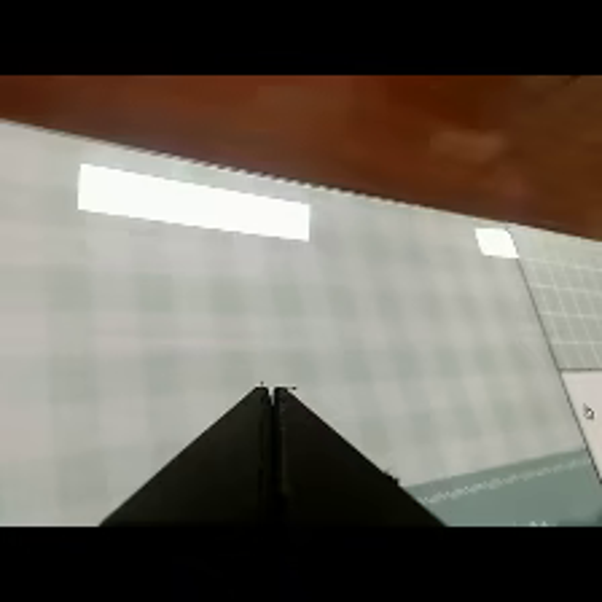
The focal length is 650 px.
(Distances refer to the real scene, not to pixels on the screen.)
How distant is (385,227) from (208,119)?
0.299 metres

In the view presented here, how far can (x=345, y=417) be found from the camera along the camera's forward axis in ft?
2.159

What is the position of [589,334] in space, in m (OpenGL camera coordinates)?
(0.488, -0.036, -1.018)

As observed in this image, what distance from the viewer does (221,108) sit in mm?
610

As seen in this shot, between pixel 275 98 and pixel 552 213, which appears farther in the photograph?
pixel 552 213

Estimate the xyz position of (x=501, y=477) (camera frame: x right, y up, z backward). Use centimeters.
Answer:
(25.9, -19.5, -75.9)

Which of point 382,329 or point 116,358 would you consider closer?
point 116,358

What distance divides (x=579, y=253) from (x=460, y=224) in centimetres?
31.4

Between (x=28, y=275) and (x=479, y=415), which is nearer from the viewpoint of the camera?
(x=28, y=275)

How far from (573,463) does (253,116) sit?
612 mm

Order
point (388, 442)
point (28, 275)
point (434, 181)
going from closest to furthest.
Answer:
point (28, 275) → point (388, 442) → point (434, 181)

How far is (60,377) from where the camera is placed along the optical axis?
0.507m

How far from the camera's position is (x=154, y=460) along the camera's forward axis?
52.4 cm

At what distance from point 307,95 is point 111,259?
0.793 feet

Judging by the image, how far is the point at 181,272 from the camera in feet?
2.015

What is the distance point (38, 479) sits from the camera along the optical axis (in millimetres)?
468

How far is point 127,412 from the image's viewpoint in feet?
1.731

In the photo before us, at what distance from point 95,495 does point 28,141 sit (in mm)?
316

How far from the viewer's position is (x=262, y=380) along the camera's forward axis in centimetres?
61.6

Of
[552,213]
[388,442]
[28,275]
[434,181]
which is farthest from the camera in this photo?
[552,213]

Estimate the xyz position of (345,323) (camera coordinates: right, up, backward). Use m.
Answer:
(0.071, -0.013, -0.712)

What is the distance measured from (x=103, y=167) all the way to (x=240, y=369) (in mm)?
230

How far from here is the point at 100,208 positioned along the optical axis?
0.590 meters
